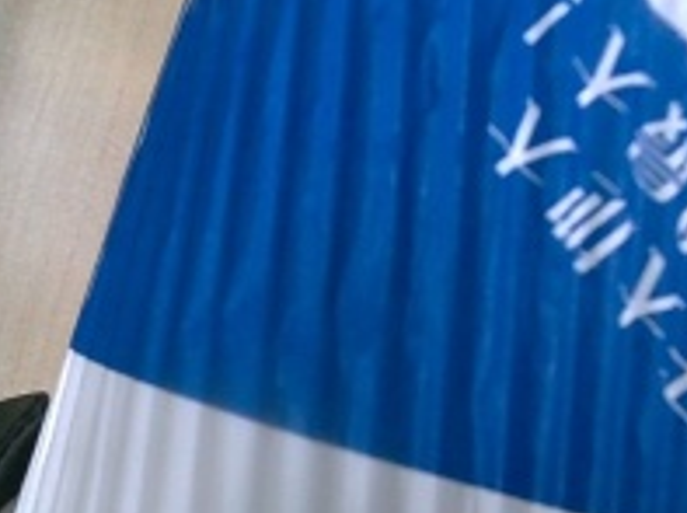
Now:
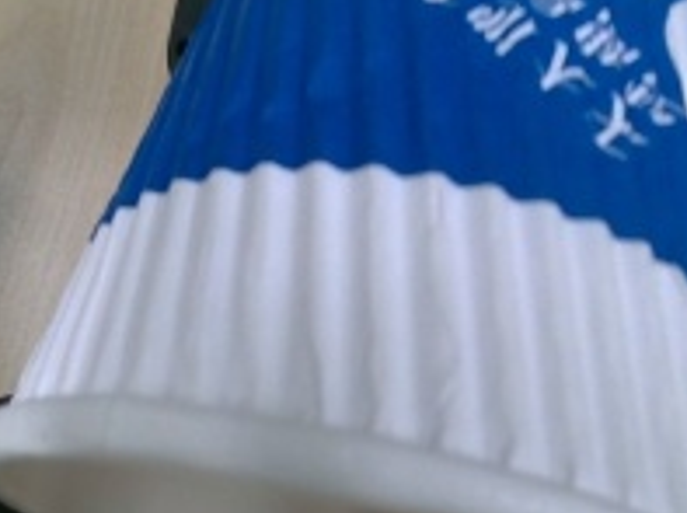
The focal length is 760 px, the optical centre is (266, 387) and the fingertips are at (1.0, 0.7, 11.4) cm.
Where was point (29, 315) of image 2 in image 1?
[14, 192]
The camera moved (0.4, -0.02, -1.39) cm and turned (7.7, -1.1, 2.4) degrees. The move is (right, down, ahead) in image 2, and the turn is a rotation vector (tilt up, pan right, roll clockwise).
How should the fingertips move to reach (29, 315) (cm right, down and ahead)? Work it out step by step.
Same point in image 1: (14, 192)
Lens distortion: small
Without the rotation = (14, 192) rotated by (-7.7, 1.1, -2.4) degrees = (30, 309)
Disparity in y = 309 - 315 = -6 px, too small to triangulate
Depth by eye ≈ 18.8 cm
Right of the camera = (x - centre x) × depth / focal length = (29 - 266) × 18.8 / 760 = -5.9 cm
Down from the camera = (y - centre y) × depth / focal length = (315 - 387) × 18.8 / 760 = -1.8 cm
From the fingertips = (right, down, depth) - fingertips = (-5.9, -1.8, 18.8) - (1.0, 0.7, 11.4) = (-6.9, -2.5, 7.4) cm
Between the fingers? no
